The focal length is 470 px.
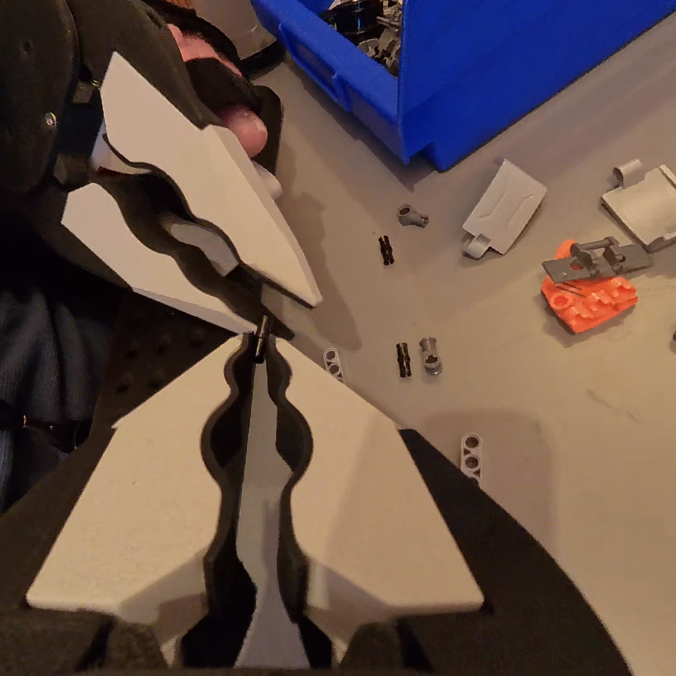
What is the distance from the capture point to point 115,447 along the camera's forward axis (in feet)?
0.267

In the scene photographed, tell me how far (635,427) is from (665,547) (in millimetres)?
41

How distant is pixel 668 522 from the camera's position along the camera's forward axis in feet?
0.558

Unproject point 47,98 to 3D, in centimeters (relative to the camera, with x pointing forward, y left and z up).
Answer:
(15.8, 10.3, 8.3)

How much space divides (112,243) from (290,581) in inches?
5.71

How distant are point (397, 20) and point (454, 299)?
0.181m

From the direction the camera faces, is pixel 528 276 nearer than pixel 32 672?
No

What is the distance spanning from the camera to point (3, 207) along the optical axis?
0.293 m

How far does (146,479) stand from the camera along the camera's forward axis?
7.5cm

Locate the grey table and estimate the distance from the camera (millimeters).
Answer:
(608, 491), 179 millimeters

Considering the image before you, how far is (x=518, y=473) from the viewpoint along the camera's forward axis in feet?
0.624

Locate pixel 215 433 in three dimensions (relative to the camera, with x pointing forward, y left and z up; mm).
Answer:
(91, 26, -20)

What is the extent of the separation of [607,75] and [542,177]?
6.1 centimetres

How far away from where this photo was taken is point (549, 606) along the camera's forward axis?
6.6cm

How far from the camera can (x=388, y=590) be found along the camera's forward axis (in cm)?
6.4

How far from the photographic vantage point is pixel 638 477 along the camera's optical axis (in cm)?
17.9

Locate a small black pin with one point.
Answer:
(261,336)
